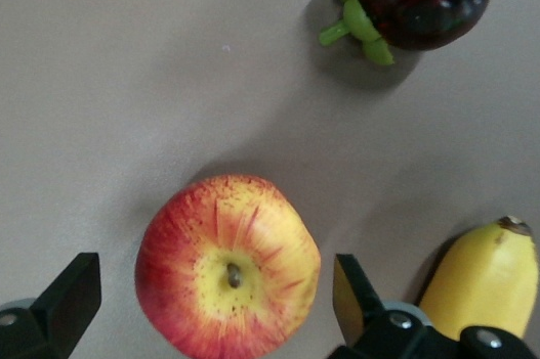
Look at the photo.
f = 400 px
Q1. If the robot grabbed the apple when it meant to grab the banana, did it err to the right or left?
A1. Left

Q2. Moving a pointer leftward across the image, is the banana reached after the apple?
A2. No

